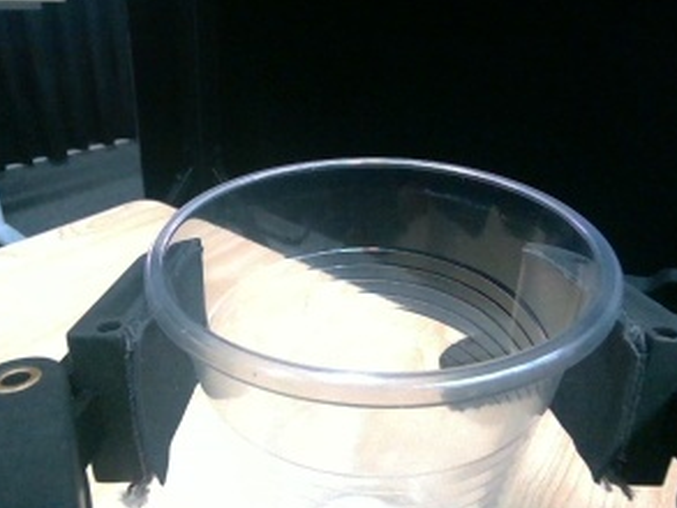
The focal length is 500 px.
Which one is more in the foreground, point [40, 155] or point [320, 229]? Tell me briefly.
Point [320, 229].

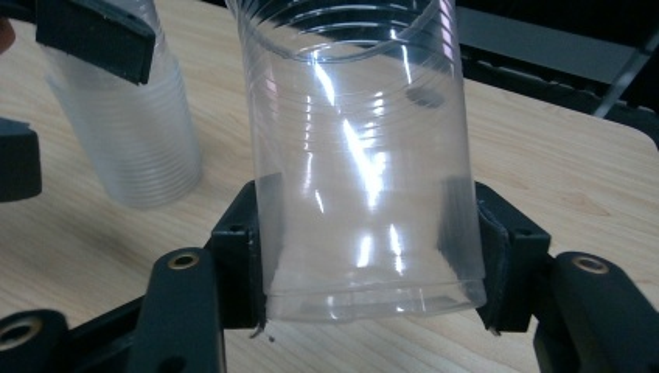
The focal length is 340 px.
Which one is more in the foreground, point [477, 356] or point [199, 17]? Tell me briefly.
Point [477, 356].

